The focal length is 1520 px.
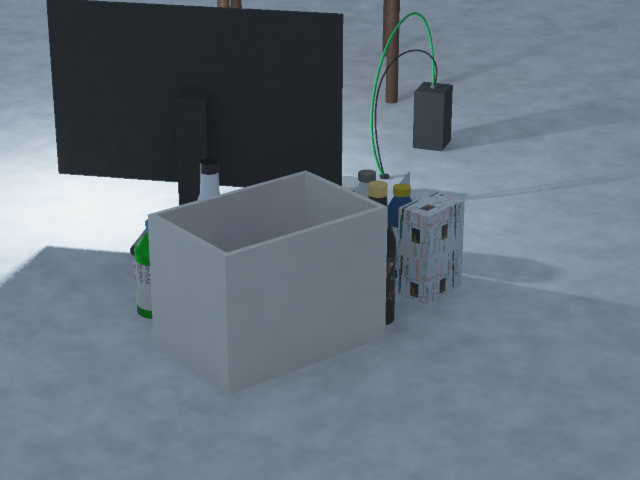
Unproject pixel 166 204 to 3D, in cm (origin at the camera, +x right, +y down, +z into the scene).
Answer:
(-29.2, -6.8, 290.2)

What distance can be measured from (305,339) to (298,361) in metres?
0.04

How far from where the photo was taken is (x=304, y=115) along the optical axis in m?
2.59

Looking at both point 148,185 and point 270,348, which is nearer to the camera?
point 270,348

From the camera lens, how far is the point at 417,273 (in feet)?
8.17

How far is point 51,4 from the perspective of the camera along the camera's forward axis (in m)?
2.60

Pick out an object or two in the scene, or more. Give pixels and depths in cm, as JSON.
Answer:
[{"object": "box", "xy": [430, 246], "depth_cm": 246.2}]

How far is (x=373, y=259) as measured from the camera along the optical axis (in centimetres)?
231.7

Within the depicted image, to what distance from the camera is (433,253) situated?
247.5 cm

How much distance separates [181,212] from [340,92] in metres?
0.41

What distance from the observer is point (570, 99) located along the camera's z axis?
11.501 ft

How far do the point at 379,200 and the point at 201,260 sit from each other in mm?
326

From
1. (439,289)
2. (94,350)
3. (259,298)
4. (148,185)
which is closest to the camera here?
(259,298)

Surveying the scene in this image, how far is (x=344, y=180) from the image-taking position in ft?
8.79

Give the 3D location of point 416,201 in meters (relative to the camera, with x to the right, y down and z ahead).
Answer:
(0.158, -0.063, 2.499)

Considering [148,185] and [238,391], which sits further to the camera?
[148,185]

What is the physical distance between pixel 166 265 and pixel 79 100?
524 mm

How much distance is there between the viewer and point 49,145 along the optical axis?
320.9 cm
